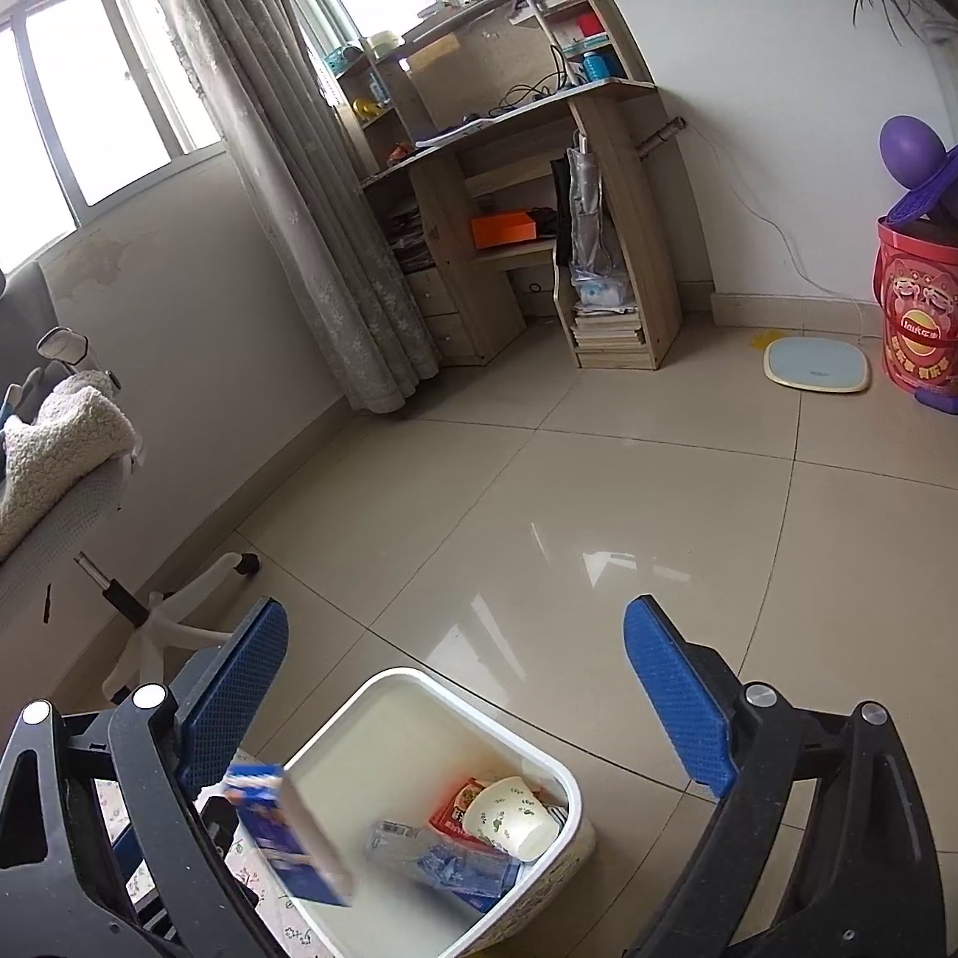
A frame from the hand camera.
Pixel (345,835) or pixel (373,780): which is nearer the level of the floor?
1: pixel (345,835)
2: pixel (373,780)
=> 1: pixel (345,835)
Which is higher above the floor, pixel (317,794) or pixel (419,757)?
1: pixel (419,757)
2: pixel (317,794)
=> 2: pixel (317,794)
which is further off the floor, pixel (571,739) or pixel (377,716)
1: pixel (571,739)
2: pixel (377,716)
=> 2: pixel (377,716)
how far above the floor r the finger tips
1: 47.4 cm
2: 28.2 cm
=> 1: 47.4 cm
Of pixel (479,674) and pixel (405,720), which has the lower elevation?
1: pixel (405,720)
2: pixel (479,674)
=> 2: pixel (479,674)
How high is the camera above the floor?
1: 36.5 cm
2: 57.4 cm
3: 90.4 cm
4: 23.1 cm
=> 2: 57.4 cm
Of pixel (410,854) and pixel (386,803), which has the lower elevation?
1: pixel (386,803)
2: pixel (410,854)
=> 2: pixel (410,854)
